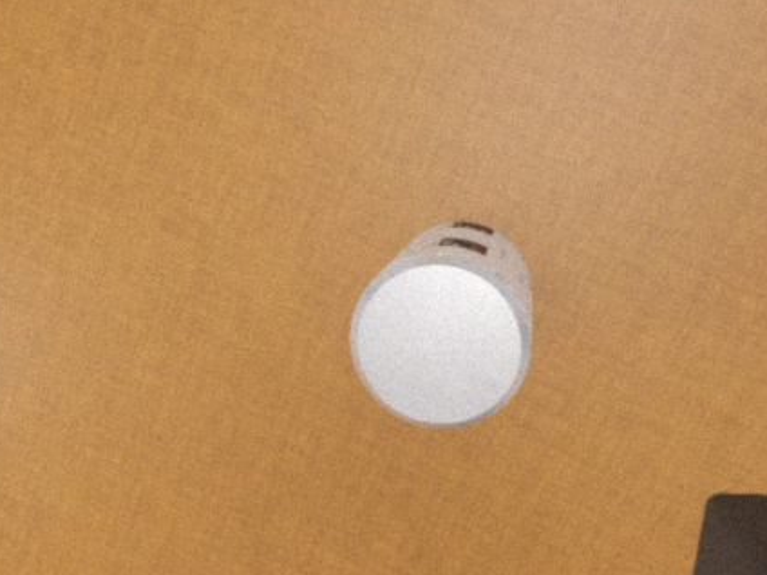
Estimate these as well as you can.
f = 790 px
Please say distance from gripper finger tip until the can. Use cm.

22.7 centimeters.

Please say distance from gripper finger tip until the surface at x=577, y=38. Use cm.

34.9 centimeters.

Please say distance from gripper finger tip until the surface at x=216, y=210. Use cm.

36.6 centimeters.

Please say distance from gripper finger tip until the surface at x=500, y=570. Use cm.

39.3 centimeters.

